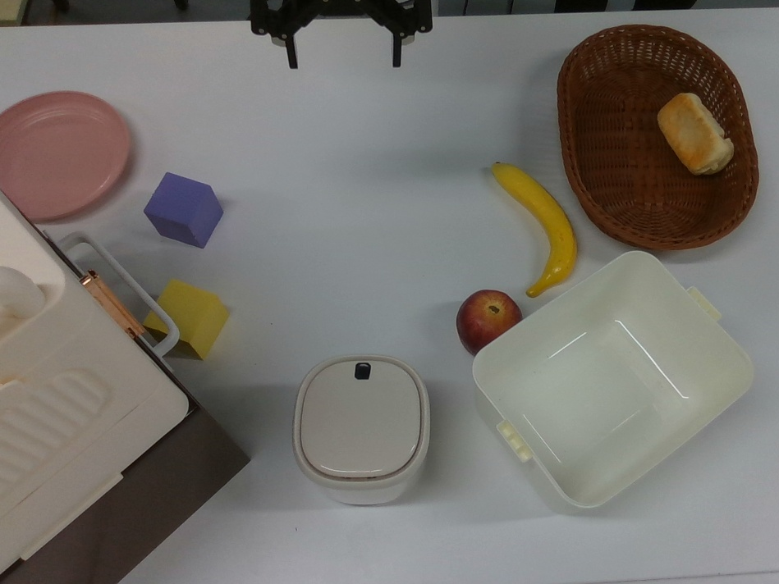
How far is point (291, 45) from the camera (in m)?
0.63
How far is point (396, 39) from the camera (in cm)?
63.3
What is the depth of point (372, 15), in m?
0.60
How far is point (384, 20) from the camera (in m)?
0.60
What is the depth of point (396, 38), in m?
0.63
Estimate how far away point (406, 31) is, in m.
0.62
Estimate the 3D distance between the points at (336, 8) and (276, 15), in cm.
5.6
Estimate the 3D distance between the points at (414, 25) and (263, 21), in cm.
12.6
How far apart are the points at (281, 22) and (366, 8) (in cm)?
7.7
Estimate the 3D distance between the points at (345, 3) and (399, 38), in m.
0.06
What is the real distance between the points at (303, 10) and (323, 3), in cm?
1.9
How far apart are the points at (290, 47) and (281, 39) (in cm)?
1.3
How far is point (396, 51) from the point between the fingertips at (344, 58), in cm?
5.1
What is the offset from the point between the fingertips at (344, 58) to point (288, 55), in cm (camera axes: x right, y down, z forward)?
-4.5, 0.5, -2.6
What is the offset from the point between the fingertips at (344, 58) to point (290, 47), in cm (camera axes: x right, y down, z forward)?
-4.2, 0.1, -3.4
